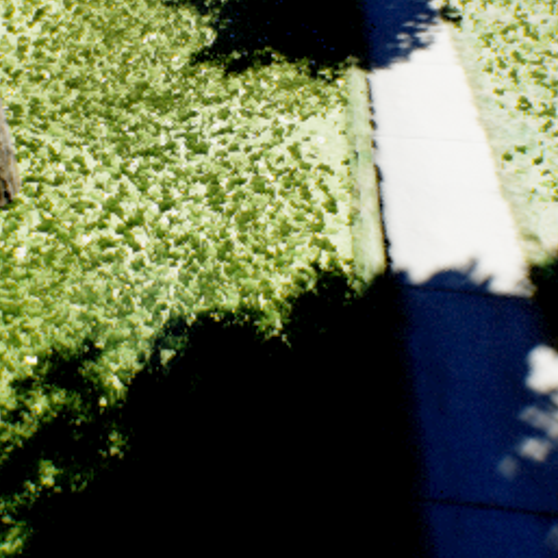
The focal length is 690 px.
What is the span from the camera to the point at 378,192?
22.4 ft

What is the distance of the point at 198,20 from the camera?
9.07 meters

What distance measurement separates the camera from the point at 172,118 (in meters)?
7.31

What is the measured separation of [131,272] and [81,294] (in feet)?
1.64

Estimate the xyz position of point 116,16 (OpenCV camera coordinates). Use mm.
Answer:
(-2238, -3618, 8881)

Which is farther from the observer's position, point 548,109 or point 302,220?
point 548,109

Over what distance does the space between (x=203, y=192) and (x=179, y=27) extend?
3470 millimetres

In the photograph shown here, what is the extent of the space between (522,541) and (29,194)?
449 cm

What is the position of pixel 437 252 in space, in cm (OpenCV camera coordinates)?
(133, -29, 628)

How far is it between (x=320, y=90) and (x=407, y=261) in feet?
9.49

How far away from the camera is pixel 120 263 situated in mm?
5655

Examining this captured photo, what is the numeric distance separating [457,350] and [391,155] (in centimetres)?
251

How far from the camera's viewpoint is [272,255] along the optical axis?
608cm

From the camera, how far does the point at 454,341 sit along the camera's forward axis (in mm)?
5600

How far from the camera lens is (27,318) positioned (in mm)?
5117

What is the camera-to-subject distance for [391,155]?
7296mm

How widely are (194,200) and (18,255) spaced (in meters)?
1.69

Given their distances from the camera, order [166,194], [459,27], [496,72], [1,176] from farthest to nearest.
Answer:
1. [459,27]
2. [496,72]
3. [166,194]
4. [1,176]

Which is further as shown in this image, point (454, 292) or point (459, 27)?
point (459, 27)

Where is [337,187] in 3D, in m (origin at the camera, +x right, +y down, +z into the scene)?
(0.55, -0.94, 6.93)

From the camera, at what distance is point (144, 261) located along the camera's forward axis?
5777 millimetres

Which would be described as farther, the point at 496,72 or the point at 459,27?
the point at 459,27

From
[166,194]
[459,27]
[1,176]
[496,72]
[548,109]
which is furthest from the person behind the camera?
[459,27]
